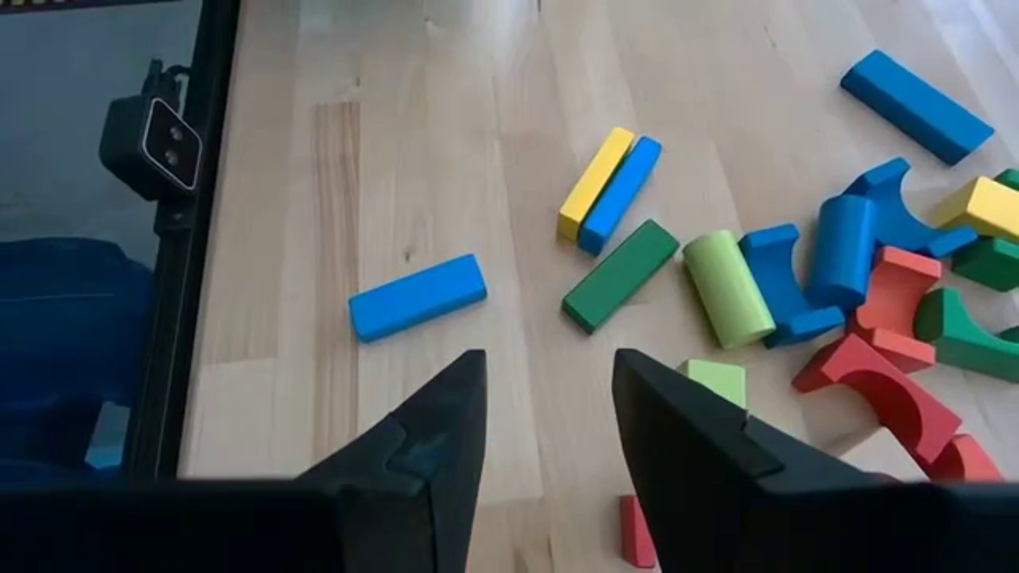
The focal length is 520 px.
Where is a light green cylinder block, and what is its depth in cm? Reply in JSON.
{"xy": [717, 265], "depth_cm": 27.9}
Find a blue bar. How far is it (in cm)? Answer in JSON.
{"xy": [443, 287], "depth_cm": 28.7}
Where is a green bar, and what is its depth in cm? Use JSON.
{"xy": [639, 257], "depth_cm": 29.3}
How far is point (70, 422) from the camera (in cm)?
56.7
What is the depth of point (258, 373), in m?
0.285
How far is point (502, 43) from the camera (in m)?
0.379
